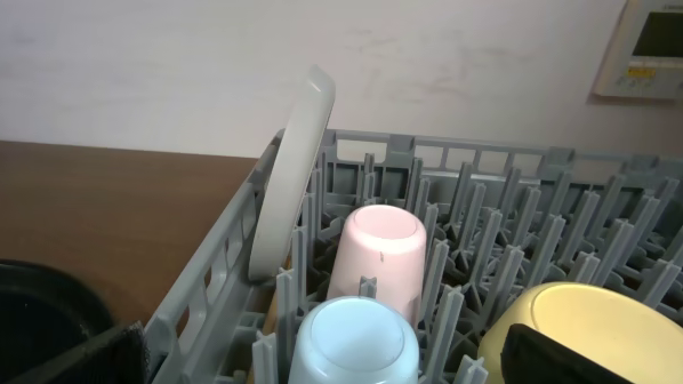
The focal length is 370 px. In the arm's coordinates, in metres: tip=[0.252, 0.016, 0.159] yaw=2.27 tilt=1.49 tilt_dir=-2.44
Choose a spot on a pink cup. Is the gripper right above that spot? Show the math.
Pink cup: pixel (380, 252)
Spot straight below the gripper: below the picture
Error right in the picture ≈ 0.038 m
Error up in the picture ≈ 0.129 m
Picture right, in the arm's axes = (cos(yaw), sin(yaw)) = (cos(2.27), sin(2.27)) = (-0.644, 0.765)
Picture up, in the arm's axes = (-sin(yaw), cos(yaw)) = (-0.765, -0.644)
Move = error right × picture right + error up × picture up = 0.038 × (-0.644, 0.765) + 0.129 × (-0.765, -0.644) = (-0.123, -0.054) m
Goal = tip + move = (0.252, 0.016) + (-0.123, -0.054) = (0.129, -0.038) m
Distance to move = √((-0.123)² + (-0.054)²) = 0.134 m
Lined up (within 0.02 m)? 0.134 ≥ 0.02, so no
